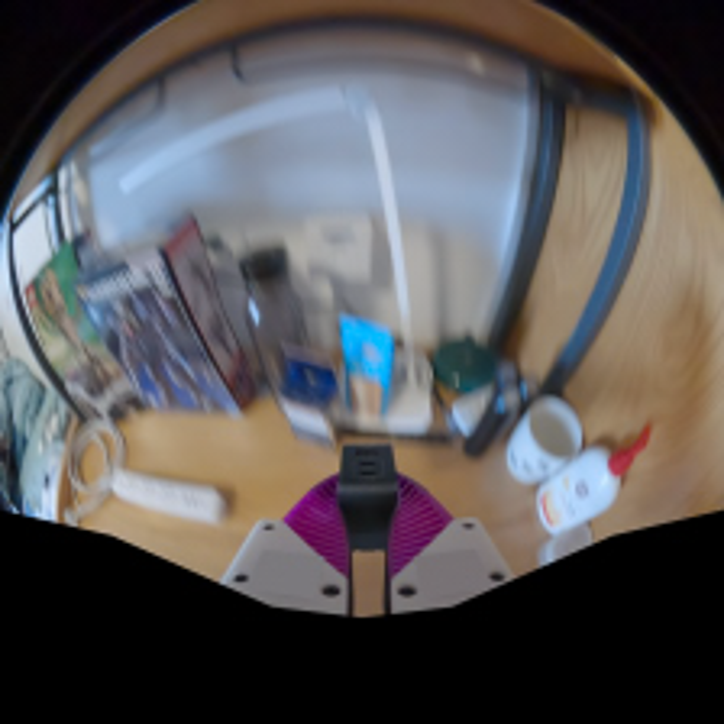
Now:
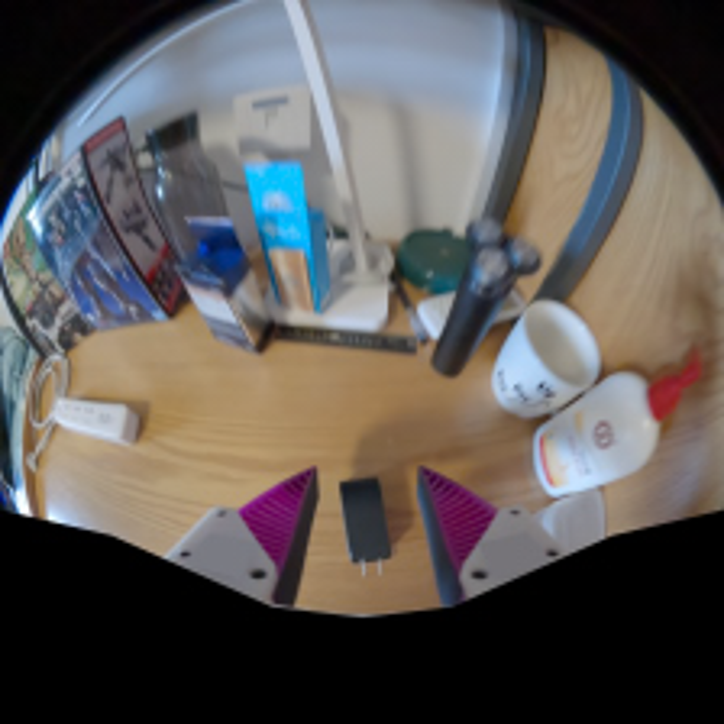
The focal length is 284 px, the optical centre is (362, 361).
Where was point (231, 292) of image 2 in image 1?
[325, 410]
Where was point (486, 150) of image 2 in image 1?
[501, 265]
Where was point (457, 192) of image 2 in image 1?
[476, 303]
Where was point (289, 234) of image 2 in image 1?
[371, 369]
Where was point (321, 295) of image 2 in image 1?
[384, 407]
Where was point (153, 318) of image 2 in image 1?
[227, 413]
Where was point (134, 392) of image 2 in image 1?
[214, 478]
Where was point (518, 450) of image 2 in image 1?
[526, 506]
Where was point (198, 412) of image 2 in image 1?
[287, 495]
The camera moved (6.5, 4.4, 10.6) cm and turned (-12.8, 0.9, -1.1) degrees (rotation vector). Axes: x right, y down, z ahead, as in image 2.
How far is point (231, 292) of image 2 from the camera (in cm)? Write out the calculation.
Same point in image 1: (325, 410)
Lens distortion: too large to triangulate
Depth by eye ≈ 21.7 cm
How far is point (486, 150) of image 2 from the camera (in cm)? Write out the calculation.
Same point in image 1: (501, 265)
Lens distortion: too large to triangulate
Depth by eye ≈ 28.7 cm
